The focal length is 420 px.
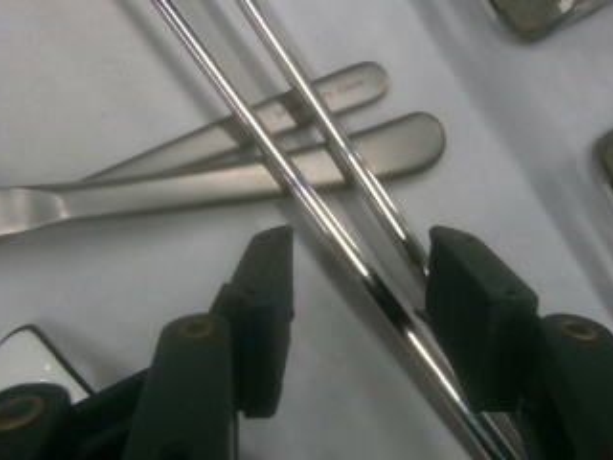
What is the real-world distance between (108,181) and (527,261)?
12.4 centimetres

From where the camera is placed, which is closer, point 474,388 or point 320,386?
point 474,388

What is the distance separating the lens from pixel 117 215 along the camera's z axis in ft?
0.355

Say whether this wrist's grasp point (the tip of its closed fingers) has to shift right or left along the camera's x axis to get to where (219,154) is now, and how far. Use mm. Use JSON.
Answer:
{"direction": "left", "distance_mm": 38}

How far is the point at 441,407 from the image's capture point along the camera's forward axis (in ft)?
0.389

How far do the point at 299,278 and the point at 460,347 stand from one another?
0.053 metres

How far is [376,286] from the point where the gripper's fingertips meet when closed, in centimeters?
1.5

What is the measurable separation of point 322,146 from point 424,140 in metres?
0.032

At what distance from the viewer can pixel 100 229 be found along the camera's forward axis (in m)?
0.118

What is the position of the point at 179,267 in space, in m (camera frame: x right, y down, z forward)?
(-0.036, 0.010, 0.118)

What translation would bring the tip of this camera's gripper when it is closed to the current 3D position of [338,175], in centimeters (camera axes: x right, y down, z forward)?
(-0.4, -2.3, 1.0)

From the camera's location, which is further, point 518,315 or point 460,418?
point 460,418

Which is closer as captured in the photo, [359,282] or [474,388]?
[474,388]

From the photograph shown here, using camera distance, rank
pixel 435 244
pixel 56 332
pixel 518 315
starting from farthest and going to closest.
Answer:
pixel 56 332 > pixel 435 244 > pixel 518 315

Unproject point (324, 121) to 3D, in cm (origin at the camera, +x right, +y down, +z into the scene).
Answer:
(0.6, -3.3, 12.6)

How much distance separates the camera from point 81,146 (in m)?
0.121

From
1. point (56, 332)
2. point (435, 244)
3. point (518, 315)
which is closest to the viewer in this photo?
point (518, 315)

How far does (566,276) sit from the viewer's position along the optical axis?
12.8cm

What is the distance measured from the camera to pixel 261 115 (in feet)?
0.412

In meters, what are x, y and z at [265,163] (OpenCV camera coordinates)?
(-0.011, -0.019, 0.118)

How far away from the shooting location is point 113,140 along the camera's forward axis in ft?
0.399

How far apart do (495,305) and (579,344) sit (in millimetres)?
13

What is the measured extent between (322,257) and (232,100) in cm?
5.4

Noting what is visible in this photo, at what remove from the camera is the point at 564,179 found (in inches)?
5.23

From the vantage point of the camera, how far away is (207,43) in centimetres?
12.9

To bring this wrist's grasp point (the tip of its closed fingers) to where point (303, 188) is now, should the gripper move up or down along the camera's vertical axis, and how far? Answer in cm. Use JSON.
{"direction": "up", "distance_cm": 1.8}

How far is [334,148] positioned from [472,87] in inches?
2.09
